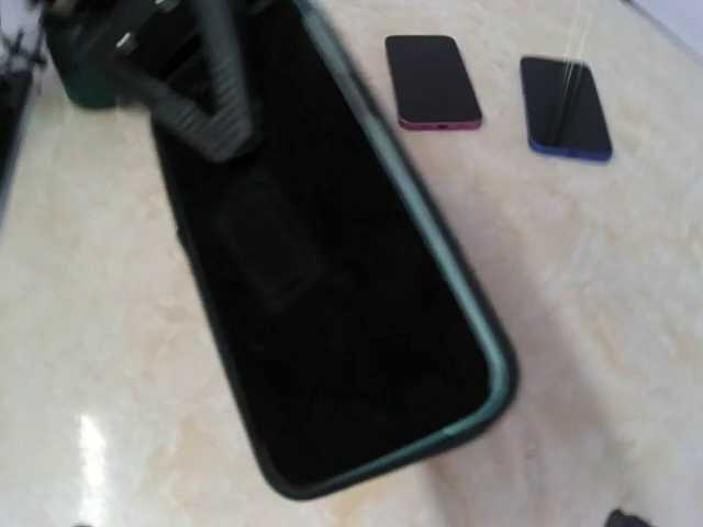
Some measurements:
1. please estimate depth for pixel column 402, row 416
13.1 centimetres
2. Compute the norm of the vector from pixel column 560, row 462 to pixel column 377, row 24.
47.7 centimetres
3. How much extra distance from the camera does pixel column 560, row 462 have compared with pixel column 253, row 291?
11.6 centimetres
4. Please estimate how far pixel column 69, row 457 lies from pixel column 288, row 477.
18.9 centimetres
